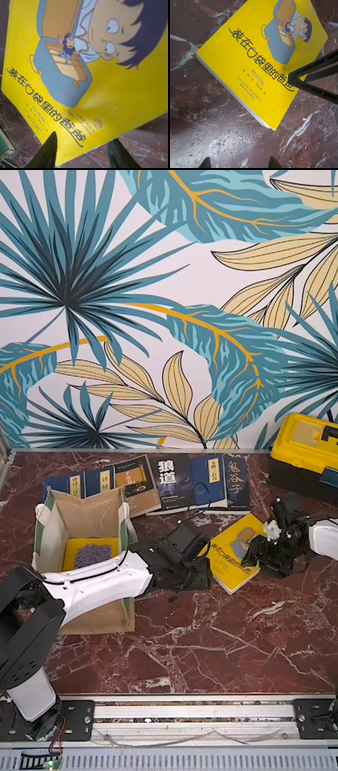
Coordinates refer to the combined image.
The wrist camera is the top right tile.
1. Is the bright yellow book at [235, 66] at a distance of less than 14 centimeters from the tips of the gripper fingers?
Yep.
